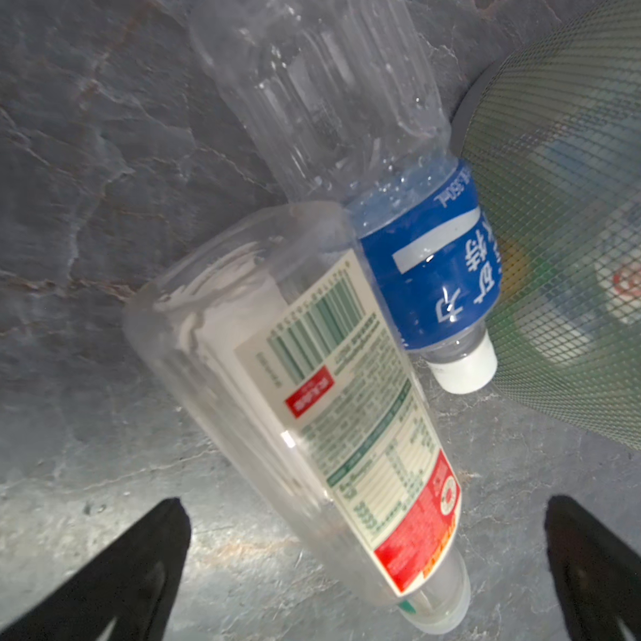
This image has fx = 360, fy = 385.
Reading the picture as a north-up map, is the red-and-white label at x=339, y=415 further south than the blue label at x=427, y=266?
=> yes
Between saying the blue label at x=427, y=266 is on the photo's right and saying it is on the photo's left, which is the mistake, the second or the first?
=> the second
